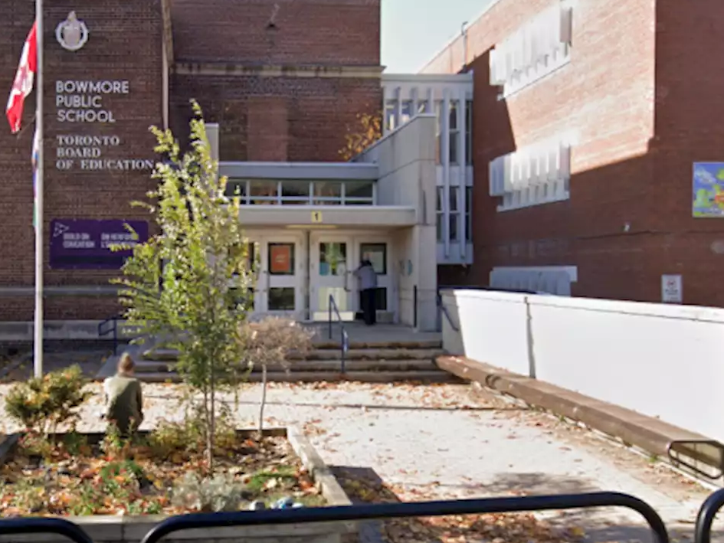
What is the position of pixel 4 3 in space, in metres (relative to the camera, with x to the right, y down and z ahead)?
(-8.21, -6.17, 20.92)

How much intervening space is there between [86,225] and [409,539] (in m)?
15.3

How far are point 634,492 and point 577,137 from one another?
17.4m

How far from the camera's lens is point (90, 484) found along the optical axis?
8.11m

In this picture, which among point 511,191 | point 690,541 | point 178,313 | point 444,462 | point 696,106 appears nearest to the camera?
point 690,541

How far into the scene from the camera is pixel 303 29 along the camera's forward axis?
106 feet

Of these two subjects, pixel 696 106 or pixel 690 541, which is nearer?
pixel 690 541

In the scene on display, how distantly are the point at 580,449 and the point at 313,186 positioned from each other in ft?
52.0

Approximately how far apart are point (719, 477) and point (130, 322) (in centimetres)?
612

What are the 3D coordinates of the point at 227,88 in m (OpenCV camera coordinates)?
(-4.57, -6.24, 30.95)

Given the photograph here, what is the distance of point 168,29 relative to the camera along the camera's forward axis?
87.2 ft

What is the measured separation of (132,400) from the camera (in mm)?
9682

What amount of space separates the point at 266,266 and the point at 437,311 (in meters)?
5.19

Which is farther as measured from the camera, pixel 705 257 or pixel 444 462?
pixel 705 257

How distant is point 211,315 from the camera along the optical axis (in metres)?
8.65

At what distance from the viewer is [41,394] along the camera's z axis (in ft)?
30.9

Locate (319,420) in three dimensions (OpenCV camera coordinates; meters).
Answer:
(-0.61, 2.16, 13.12)

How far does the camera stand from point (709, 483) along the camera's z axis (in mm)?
9308

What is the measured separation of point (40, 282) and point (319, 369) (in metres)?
5.63

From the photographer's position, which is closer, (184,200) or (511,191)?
(184,200)

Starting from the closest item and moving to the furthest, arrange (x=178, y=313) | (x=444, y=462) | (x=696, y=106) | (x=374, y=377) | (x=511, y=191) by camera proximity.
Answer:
(x=178, y=313) < (x=444, y=462) < (x=374, y=377) < (x=696, y=106) < (x=511, y=191)

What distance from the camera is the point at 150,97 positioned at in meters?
21.0

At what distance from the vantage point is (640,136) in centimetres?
2149
